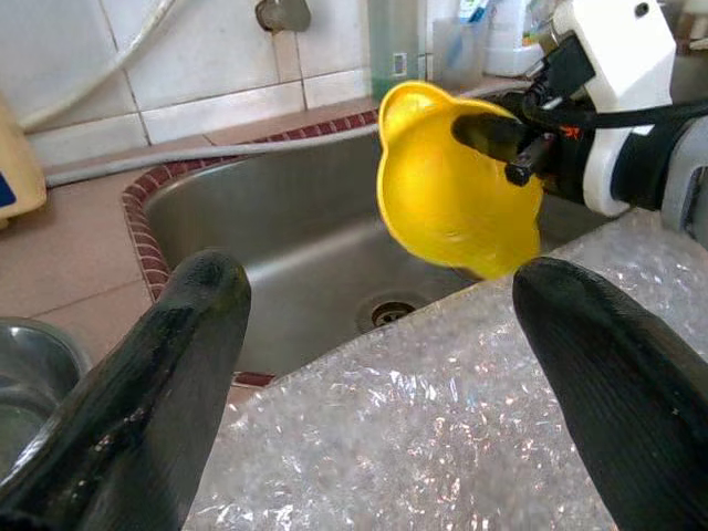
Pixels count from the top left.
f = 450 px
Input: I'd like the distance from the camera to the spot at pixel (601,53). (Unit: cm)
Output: approximately 19.5 cm
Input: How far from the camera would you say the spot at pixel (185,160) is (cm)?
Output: approximately 43.0 cm
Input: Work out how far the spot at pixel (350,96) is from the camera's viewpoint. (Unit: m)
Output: approximately 0.581 m
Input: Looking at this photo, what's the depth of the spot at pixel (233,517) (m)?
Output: approximately 0.115 m
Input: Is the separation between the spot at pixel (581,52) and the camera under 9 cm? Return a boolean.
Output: false
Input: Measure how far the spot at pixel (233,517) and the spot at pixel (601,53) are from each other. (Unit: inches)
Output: approximately 9.0 in
